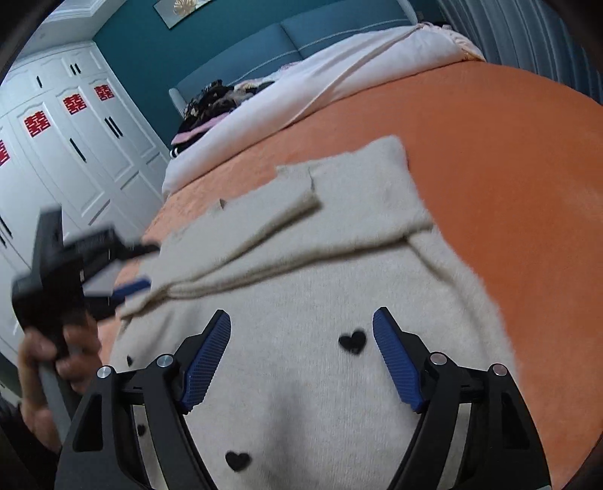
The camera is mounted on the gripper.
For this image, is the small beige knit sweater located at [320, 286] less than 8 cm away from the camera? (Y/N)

N.

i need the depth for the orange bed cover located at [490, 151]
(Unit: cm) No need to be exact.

20 cm.

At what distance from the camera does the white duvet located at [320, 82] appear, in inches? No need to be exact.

26 in.

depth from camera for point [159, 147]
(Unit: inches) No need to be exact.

65 in.

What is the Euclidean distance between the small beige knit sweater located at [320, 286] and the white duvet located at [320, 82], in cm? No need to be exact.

80 cm.

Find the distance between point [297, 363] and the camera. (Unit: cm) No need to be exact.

15 cm.

